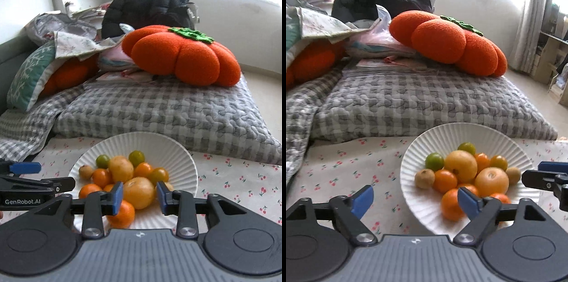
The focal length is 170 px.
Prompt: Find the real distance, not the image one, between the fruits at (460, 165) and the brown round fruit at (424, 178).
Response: about 55 millimetres

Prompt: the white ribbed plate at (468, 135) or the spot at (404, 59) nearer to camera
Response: the white ribbed plate at (468, 135)

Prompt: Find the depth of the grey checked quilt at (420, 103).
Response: about 315 millimetres

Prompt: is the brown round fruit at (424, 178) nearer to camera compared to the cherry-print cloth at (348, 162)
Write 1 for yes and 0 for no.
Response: 1

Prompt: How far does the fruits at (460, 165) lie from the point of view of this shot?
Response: about 229 millimetres

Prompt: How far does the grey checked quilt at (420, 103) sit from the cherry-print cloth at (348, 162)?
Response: about 171 millimetres

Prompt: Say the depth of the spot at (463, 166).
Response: about 229 millimetres

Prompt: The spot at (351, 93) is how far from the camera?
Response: about 313 millimetres

